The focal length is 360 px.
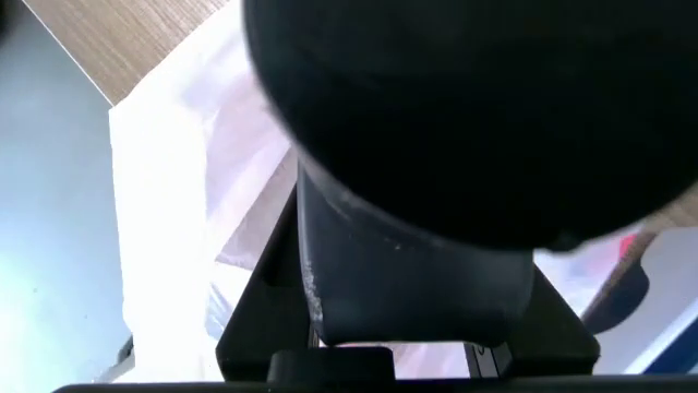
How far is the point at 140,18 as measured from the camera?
27.7cm

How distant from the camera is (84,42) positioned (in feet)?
0.92

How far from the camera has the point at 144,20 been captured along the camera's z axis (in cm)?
27.6

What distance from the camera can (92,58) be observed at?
0.898 feet

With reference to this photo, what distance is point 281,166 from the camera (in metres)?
0.22

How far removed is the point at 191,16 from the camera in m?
0.27

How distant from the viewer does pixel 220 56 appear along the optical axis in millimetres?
194

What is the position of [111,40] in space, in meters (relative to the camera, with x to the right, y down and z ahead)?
(-0.185, -0.120, 0.275)

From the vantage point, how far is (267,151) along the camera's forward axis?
0.22m

